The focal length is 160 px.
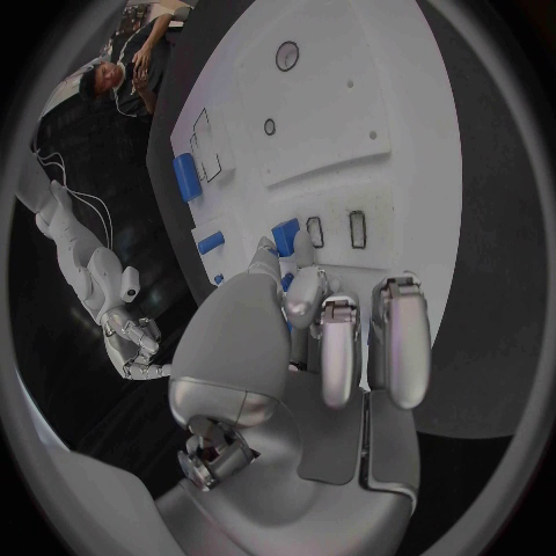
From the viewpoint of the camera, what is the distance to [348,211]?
0.348 feet

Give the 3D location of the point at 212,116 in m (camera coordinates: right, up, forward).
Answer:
(-0.076, 0.146, 0.130)

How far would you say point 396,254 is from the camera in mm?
101

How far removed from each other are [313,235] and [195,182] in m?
0.190

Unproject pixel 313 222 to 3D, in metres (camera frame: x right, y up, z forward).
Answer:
(0.027, 0.038, 0.127)

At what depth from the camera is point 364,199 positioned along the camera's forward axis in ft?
0.315

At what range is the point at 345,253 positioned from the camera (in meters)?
0.122

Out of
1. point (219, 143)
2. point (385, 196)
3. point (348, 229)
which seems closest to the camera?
point (385, 196)

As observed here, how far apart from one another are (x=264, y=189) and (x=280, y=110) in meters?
0.065

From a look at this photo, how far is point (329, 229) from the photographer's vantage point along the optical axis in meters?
0.122

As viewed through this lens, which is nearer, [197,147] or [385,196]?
[385,196]

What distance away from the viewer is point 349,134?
8.2cm

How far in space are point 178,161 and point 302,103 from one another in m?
0.192

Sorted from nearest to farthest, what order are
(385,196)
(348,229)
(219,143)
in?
(385,196) < (348,229) < (219,143)

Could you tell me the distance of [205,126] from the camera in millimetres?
136

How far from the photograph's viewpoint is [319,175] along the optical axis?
11.5 centimetres

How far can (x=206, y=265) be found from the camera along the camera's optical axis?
285 mm

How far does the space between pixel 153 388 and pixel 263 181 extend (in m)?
0.992

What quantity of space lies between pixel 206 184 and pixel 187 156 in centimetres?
4.9

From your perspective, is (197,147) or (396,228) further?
(197,147)

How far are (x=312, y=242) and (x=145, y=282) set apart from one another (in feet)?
3.371

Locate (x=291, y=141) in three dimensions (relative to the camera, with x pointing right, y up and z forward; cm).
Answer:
(0.9, 8.8, 10.8)

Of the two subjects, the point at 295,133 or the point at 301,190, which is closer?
the point at 295,133
